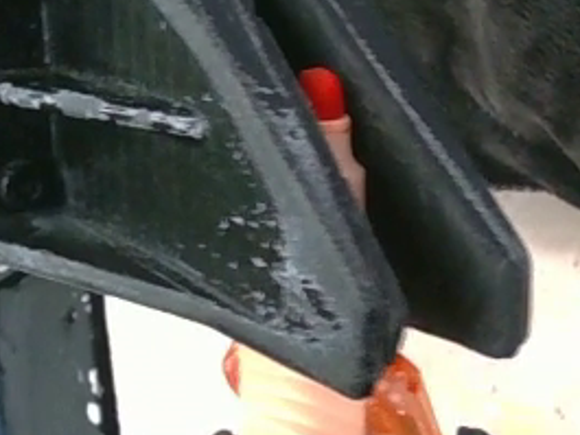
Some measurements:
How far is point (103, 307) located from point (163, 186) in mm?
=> 365 mm
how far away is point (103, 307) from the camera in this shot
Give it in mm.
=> 479 mm
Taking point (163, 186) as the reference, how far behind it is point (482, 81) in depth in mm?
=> 152 mm
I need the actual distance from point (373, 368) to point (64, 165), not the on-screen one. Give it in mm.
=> 71 mm
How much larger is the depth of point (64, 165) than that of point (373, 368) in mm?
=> 52 mm
